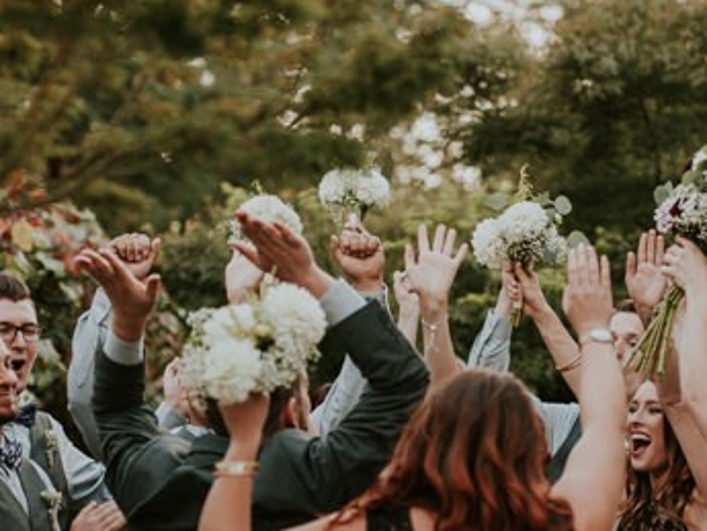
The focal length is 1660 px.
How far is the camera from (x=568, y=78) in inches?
570

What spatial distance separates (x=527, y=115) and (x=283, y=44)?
11.5 meters

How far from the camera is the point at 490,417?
367 centimetres

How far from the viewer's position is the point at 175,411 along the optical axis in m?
6.45

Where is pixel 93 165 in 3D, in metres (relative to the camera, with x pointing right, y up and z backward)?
(-0.48, 0.19, -3.19)

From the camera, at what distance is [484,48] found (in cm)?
1500

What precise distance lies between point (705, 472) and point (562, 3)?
1168 centimetres

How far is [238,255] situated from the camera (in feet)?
16.0

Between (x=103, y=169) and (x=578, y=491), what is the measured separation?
1.39 meters

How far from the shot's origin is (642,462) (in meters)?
5.71

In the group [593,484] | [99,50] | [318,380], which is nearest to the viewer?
[99,50]

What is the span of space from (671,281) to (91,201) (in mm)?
2595

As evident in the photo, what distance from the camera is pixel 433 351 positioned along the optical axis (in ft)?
17.7

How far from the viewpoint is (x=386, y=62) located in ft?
10.2

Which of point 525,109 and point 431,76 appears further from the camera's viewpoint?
point 525,109

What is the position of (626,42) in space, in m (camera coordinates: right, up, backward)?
(2.33, 1.91, -14.21)

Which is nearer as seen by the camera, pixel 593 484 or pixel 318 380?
pixel 593 484

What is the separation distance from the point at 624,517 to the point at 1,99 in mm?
3295

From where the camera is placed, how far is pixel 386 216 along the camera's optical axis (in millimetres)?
15348

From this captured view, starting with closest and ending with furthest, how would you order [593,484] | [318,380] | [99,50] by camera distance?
[99,50], [593,484], [318,380]

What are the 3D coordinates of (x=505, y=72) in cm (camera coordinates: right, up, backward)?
(136, 173, -1500)

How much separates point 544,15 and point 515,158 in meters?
3.44
